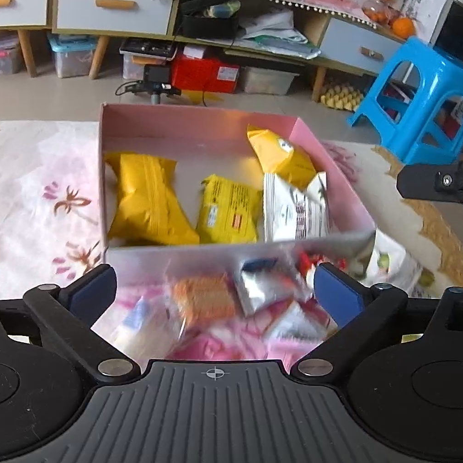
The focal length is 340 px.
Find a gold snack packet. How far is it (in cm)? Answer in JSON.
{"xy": [230, 206], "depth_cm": 31.1}
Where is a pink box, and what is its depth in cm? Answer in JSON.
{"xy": [207, 142], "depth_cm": 41.7}
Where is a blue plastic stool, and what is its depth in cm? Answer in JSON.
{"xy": [444, 78], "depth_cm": 89.1}
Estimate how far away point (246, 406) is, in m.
0.050
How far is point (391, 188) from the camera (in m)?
0.452
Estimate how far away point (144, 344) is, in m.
0.210
